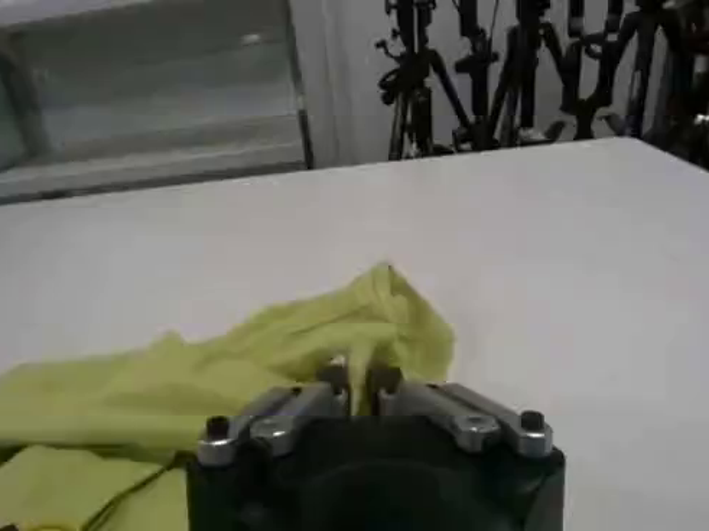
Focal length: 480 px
Weighing the spot at pixel x=692, y=397 against the spot at pixel x=582, y=293 for camera distance, the nearer is the spot at pixel x=692, y=397.
The segment joining the spot at pixel x=279, y=124 and the spot at pixel x=7, y=152 has a length of 31.7 in.
Checking the spot at pixel x=104, y=256 against the spot at pixel x=591, y=455, the one with less depth is the spot at pixel x=591, y=455.
The distance between the camera and the spot at pixel x=279, y=124 comes out to 51.5 in.
Seen from the camera, the spot at pixel x=7, y=152 lies at a depth of 53.8 in.
The spot at pixel x=494, y=243 lies at roughly 15.0 in from the camera.
The distance from the spot at pixel x=591, y=455 to the spot at pixel x=104, y=256 is 17.5 in.
